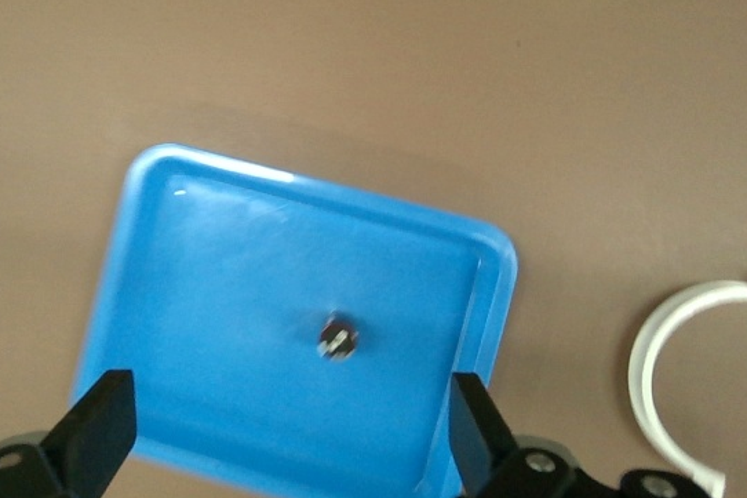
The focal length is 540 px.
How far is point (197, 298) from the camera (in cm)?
47.8
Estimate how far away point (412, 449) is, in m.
0.468
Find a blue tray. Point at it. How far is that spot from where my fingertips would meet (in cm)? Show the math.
Where the fingertips would meet: at (291, 401), depth ≈ 16.4 cm
Blue tray: at (236, 255), depth ≈ 47.7 cm
Ahead = object depth - fingertip depth = 47.7 - 16.4 = 31.3 cm
Right of the fingertips ≈ -6.9 cm
Down from the fingertips ≈ -1.2 cm
Distance = √(ahead² + right² + down²) = √(31.3² + (-6.9)² + (-1.2)²) = 32.1 cm
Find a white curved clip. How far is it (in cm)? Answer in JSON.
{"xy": [702, 297], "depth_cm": 44.1}
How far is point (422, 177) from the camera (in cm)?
46.9
